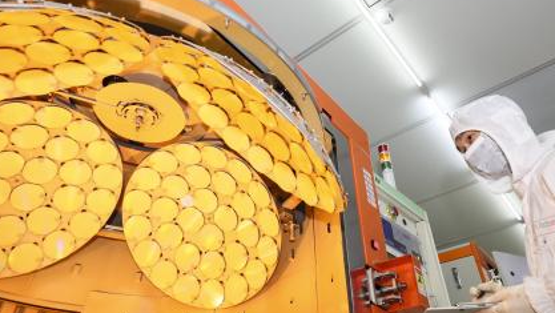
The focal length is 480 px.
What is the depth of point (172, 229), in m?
1.518
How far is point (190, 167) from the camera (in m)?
1.502
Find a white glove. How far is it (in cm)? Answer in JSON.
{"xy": [513, 312], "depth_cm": 119.9}
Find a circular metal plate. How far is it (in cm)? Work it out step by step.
Position in the image: (140, 112)
Edges: (96, 100), (185, 124)
Apparent size = √((185 − 96)² + (124 − 100)²) = 92 px
Actual size ≈ 26.7 cm
Depth = focal length × actual size ÷ apparent size = 480 × 26.7 ÷ 92 = 139.3 cm
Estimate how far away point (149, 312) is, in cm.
163.0
